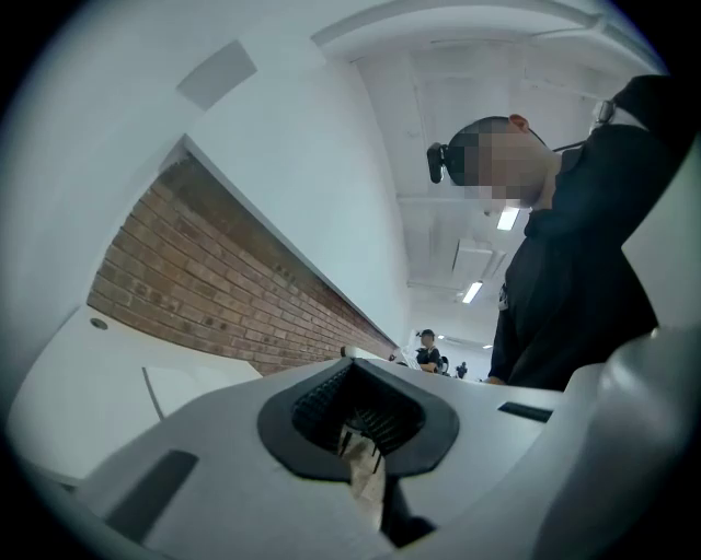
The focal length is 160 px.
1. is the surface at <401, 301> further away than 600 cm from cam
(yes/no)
No
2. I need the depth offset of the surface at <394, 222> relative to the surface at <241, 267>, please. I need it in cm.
Around 167 cm
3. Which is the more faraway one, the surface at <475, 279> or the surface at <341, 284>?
The surface at <475, 279>
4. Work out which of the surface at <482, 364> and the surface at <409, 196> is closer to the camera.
The surface at <409, 196>
